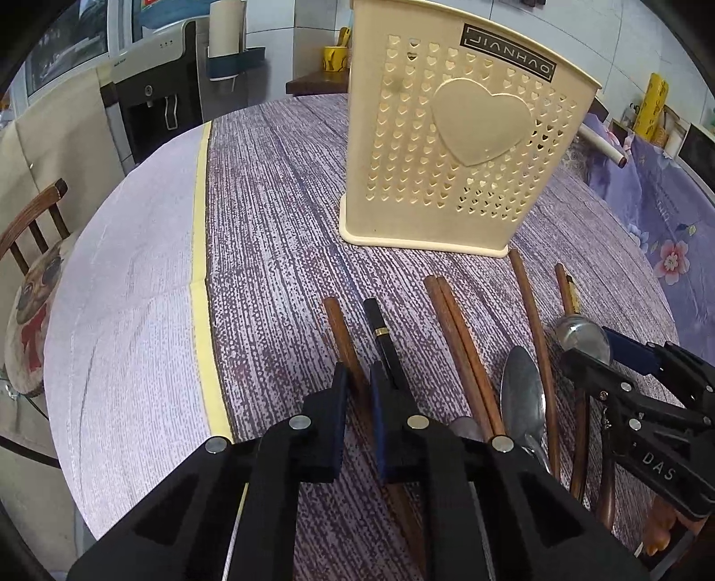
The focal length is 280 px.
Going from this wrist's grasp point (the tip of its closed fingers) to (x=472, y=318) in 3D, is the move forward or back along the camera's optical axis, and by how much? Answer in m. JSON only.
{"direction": "forward", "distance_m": 0.025}

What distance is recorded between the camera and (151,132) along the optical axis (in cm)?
51.9

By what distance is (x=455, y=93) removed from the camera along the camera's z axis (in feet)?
0.314

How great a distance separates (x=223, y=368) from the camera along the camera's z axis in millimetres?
124

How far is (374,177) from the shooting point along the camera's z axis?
143 millimetres

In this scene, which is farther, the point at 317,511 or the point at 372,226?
the point at 372,226

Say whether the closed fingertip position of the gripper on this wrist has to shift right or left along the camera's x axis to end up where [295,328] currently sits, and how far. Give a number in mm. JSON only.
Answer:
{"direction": "left", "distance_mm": 33}

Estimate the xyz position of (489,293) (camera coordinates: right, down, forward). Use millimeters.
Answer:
(88, -5, 169)

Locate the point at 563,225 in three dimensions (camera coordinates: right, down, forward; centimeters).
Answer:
(23.4, -8.6, 24.1)

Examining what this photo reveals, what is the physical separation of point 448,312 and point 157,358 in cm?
16.7

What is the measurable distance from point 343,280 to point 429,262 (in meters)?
0.060

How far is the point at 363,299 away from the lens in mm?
157

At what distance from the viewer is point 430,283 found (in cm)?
16.2

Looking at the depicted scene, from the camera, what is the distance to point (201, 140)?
27.7cm

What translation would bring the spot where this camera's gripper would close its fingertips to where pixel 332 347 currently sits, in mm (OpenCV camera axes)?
(-13, -11, 7)

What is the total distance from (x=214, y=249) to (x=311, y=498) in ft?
0.537

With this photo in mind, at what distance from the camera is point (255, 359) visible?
12.9 cm

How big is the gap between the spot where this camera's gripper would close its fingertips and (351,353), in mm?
10

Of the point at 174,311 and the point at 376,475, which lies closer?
the point at 376,475

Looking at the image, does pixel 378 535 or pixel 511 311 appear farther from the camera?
pixel 511 311

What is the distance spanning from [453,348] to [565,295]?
12.2 cm

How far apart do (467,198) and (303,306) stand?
0.388ft

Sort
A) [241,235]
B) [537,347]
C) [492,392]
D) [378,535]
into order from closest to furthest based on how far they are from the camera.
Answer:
[378,535]
[492,392]
[537,347]
[241,235]

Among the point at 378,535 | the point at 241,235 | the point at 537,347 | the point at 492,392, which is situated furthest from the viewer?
the point at 241,235

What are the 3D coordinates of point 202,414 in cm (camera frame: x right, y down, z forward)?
(-7.5, 5.5, 10.8)

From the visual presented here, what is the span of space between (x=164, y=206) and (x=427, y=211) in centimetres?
22.5

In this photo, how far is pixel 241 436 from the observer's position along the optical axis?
0.347 feet
